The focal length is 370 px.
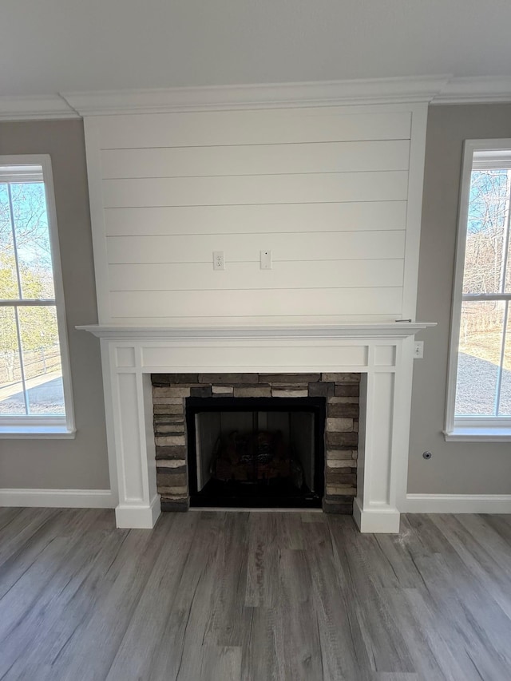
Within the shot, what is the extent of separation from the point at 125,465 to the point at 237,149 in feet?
6.51

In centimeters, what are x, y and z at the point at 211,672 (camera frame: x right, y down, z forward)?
(-17, 127, 141)

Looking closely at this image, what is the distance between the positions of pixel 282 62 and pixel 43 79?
1.22 metres

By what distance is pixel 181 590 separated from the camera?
71.2 inches

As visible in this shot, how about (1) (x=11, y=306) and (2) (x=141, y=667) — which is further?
(1) (x=11, y=306)

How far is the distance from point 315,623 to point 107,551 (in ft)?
3.94

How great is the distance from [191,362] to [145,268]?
0.61 metres

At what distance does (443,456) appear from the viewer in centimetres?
235

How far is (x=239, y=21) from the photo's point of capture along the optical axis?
1.48 m

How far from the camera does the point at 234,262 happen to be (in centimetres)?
215

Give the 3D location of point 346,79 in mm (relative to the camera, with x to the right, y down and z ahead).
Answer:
(469, -1352, 1913)

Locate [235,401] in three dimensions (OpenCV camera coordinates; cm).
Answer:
(-13, 39, 236)

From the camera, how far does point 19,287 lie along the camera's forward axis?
242 centimetres

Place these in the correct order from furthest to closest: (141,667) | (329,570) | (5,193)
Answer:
(5,193) > (329,570) > (141,667)

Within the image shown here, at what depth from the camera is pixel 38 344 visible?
246 cm

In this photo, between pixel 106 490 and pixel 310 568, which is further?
pixel 106 490

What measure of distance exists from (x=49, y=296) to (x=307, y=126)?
1908 millimetres

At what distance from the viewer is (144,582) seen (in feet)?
6.11

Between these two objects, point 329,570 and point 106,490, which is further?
point 106,490

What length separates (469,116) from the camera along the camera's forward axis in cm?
206

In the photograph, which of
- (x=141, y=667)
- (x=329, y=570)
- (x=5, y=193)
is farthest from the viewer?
(x=5, y=193)

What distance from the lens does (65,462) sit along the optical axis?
2461 millimetres

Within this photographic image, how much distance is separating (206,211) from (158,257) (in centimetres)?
38
